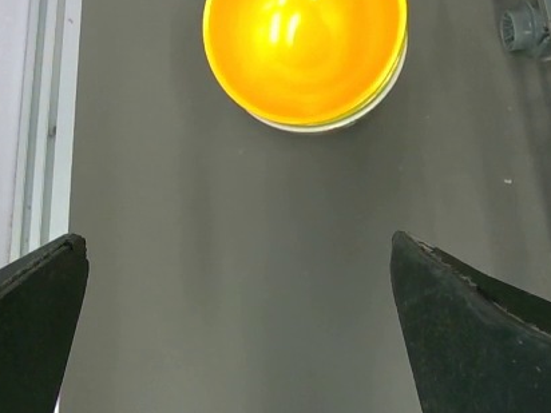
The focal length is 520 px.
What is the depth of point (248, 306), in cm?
36.2
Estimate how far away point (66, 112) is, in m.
0.438
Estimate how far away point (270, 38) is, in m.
0.313
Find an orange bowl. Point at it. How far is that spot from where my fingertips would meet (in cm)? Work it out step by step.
Where the fingertips would meet: at (236, 246), depth ~ 14.9 cm
Orange bowl: at (304, 18), depth ~ 31.0 cm
Ahead = object depth - fingertip depth = 31.0 - 14.9 = 16.1 cm
Right of the fingertips ~ 4.1 cm
Down from the fingertips ~ -11.5 cm
Distance = sqrt(ahead**2 + right**2 + down**2) = sqrt(16.1**2 + 4.1**2 + (-11.5)**2) = 20.2 cm
